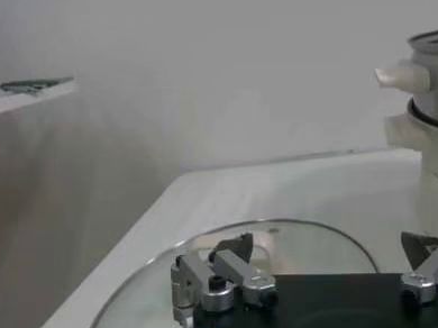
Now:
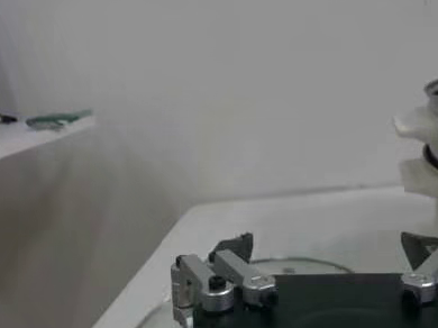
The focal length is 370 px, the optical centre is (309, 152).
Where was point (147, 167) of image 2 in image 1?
[133, 136]
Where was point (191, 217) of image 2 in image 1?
[178, 185]
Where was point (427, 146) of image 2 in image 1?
[412, 101]
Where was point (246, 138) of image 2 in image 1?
[233, 105]
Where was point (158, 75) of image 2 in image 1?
[141, 40]
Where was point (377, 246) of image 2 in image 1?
[364, 207]
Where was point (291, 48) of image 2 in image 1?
[276, 10]
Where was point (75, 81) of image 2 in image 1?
[55, 47]
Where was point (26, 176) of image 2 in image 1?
[9, 147]
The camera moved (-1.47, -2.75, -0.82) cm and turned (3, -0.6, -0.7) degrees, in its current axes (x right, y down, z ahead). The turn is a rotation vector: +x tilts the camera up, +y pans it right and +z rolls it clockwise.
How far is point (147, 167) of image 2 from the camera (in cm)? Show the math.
In image 1: (133, 136)
Lens distortion: small
Corrected for the turn = (133, 136) rotated by (-3, 0.6, 0.7) degrees = (138, 153)
Disparity in y = 153 - 167 = -14 px
Pixels from centre = 153 - 152 = 1 px
Depth = (focal length * move down - pixels from centre * move ahead) / disparity = (370 * (-2.75) - 1 * (-0.82)) / (-14) = (-1017.5 - (-0.82)) / (-14) = -1016.68 / (-14) = 72.6 cm
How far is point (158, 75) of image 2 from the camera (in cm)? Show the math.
In image 1: (141, 40)
Lens distortion: small
Corrected for the turn = (141, 40) rotated by (-3, 0.6, 0.7) degrees = (149, 59)
Disparity in y = 59 - 75 = -16 px
Pixels from centre = 59 - 152 = -93 px
Depth = (focal length * move down - pixels from centre * move ahead) / disparity = (370 * (-2.75) - (-93) * (-0.82)) / (-16) = (-1017.5 - 76.26) / (-16) = -1093.76 / (-16) = 68.4 cm
